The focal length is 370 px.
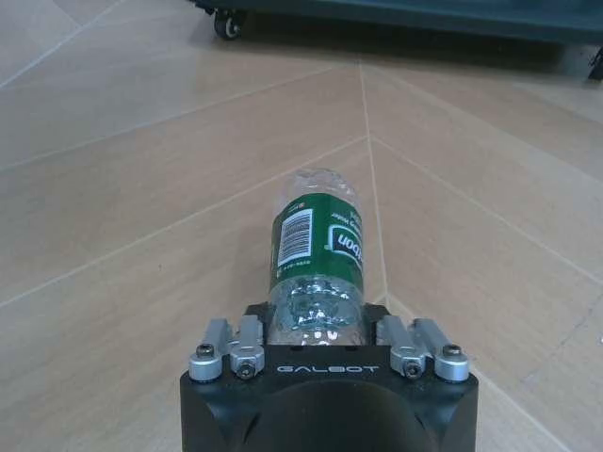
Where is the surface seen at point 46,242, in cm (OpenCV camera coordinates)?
(-17.6, 0.9, 25.7)

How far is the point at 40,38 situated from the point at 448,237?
559mm

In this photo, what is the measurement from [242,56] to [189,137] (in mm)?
203

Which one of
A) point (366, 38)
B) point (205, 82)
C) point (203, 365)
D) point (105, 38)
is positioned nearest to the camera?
point (203, 365)

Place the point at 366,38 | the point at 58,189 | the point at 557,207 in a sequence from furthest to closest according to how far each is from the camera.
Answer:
1. the point at 366,38
2. the point at 557,207
3. the point at 58,189

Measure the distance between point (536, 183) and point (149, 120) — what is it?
394 millimetres

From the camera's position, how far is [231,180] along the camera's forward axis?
32.3cm

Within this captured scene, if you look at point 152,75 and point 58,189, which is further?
point 152,75

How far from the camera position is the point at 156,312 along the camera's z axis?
0.755 feet

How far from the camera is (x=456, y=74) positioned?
1.717ft

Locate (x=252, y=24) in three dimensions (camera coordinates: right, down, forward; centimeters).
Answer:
(-7.0, -32.5, 58.2)

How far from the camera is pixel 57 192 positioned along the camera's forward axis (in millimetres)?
292

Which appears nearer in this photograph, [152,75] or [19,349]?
[19,349]

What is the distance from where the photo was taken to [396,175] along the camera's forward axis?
13.81 inches

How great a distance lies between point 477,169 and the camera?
0.37 meters

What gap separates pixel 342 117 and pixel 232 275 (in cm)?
24.4

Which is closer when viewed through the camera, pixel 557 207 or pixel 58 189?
pixel 58 189

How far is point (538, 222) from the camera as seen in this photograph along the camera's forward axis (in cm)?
32.3

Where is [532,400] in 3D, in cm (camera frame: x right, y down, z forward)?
(14.0, 10.2, 21.6)

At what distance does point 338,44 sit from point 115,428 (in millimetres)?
556

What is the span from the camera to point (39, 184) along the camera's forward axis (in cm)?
29.7

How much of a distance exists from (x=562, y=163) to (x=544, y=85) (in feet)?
0.67

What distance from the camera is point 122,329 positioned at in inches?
8.67
